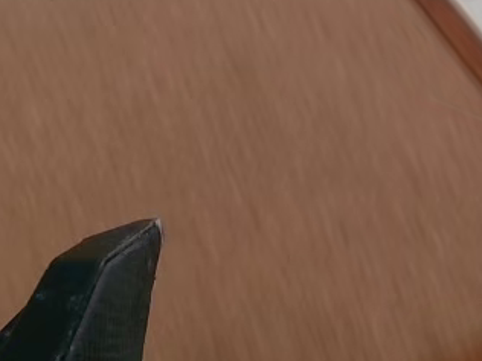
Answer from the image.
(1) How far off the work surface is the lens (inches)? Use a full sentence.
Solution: The camera is 7.5 in above the work surface.
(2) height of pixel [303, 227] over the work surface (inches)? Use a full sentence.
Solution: Relative to the work surface, the height of pixel [303, 227] is 0.0 in.
